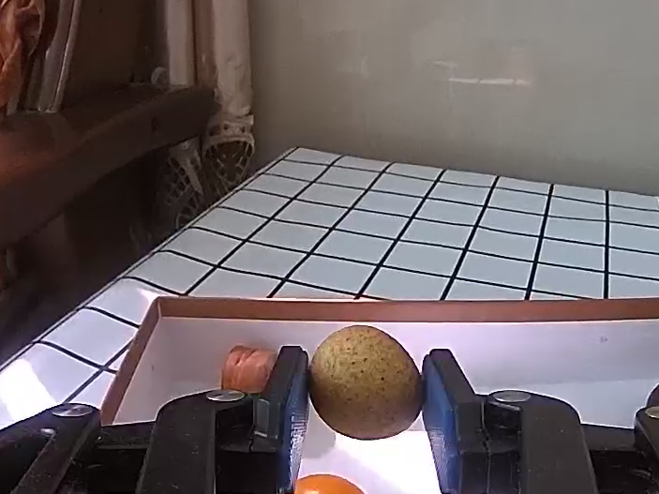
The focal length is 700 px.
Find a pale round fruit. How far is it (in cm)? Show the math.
Pixel: (365, 381)
Edge pixels: (365, 325), (365, 439)
Size in the image = 439 - 325 = 114 px
Physical size ~ 2.4 cm
Distance = focal length * physical size / size in the image = 700 * 2.4 / 114 = 14.7 cm
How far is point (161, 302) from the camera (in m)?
0.301
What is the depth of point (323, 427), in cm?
28.8
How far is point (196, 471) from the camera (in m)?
0.079
